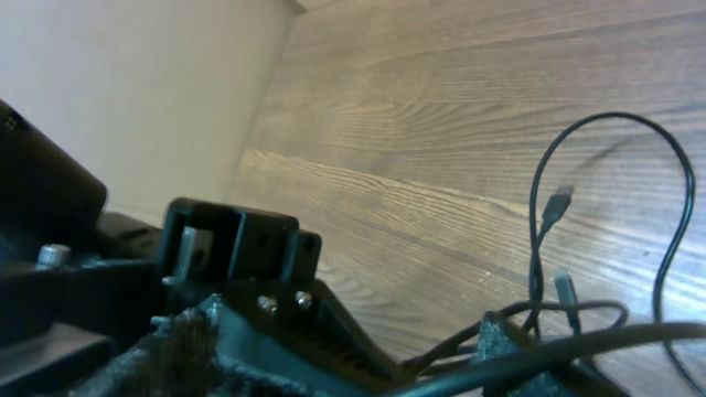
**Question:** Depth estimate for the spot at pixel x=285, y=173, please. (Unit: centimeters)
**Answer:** 75.4 centimeters

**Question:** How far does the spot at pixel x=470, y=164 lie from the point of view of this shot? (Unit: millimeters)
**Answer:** 453 millimeters

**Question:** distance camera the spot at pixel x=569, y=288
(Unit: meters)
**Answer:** 0.339 meters

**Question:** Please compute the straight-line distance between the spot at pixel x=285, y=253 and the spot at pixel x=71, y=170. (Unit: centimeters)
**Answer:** 10.1 centimeters

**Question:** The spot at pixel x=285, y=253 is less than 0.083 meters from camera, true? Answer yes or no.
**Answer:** no

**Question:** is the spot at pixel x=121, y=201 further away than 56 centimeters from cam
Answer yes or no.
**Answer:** yes

